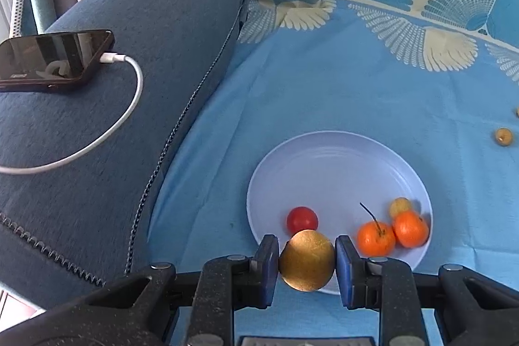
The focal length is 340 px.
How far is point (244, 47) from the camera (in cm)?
53.0
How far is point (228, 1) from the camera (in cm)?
48.5
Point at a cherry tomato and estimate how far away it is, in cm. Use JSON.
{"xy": [302, 220], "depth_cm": 33.0}
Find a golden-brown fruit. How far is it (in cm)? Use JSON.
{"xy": [307, 260], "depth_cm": 12.6}
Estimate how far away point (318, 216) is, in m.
0.357
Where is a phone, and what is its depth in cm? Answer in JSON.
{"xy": [44, 61], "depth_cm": 23.0}
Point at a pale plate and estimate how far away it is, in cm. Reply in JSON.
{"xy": [318, 157], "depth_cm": 39.9}
